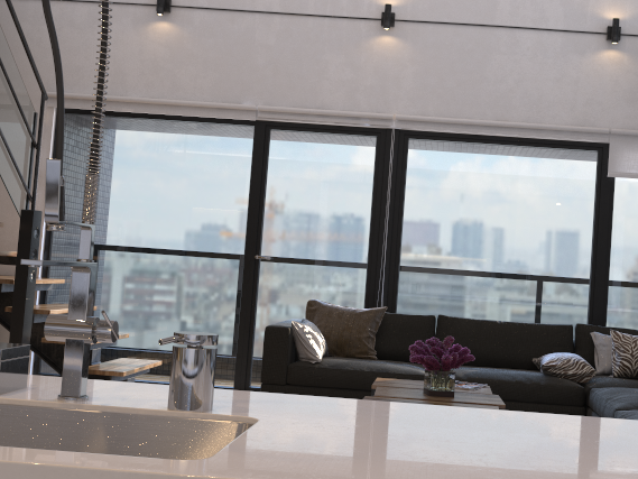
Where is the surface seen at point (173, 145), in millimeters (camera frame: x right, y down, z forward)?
(-1107, -723, 7747)

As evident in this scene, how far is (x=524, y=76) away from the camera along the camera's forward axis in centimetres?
735

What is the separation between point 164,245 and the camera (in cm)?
773

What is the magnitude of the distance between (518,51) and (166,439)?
20.2 feet

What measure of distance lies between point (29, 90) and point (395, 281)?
315 centimetres

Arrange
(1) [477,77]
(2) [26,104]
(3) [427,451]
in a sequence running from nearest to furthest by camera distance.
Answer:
(3) [427,451] → (2) [26,104] → (1) [477,77]

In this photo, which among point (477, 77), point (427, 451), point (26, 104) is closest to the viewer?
point (427, 451)

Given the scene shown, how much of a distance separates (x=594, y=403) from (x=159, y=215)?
144 inches

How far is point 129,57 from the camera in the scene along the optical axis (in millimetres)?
7747

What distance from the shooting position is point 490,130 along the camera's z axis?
7.36 meters

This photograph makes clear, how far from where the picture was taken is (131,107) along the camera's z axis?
7.72 meters

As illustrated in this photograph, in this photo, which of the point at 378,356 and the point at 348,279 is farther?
the point at 348,279

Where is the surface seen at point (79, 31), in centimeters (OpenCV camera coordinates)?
(-183, -159, 781)

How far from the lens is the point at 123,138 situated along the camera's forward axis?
780cm

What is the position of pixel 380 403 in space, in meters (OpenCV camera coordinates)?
(0.12, 0.32, 1.97)

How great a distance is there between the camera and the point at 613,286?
23.9 ft

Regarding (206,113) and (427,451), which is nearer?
(427,451)

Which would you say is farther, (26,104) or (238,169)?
(238,169)

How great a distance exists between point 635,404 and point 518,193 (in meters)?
2.59

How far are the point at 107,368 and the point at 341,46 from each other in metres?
2.89

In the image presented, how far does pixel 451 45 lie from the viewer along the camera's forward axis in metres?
7.44

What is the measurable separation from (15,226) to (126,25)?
1743mm

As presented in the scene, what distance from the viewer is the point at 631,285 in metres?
7.28
